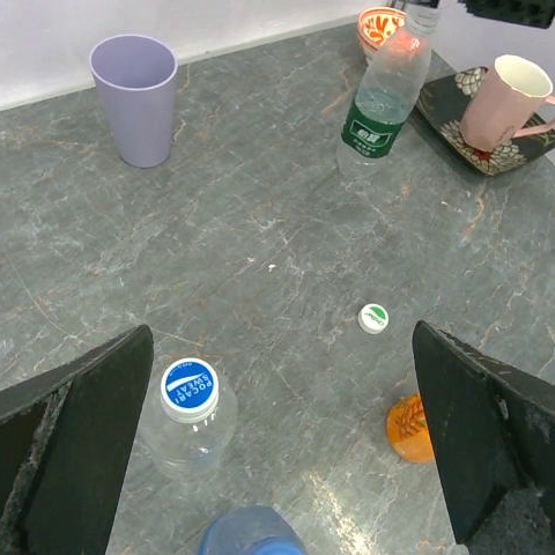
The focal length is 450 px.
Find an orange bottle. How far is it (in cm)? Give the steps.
Pixel: (408, 434)
Edges: (400, 400), (414, 461)
Size in the image = √((414 - 400)² + (461 - 400)²) = 63 px
Real size ≈ 5.9 cm
Distance from the camera = focal length · real size / size in the image = 450 · 5.9 / 63 = 42.1 cm
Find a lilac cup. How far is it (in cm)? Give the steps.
Pixel: (133, 66)
Edges: (105, 110), (175, 88)
Size in the image = √((175 - 105)² + (110 - 88)²) = 73 px
Real size ≈ 7.7 cm
Distance from the camera = focal length · real size / size in the image = 450 · 7.7 / 73 = 47.5 cm
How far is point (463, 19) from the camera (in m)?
0.774
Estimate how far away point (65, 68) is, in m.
0.598
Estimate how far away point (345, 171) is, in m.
0.606
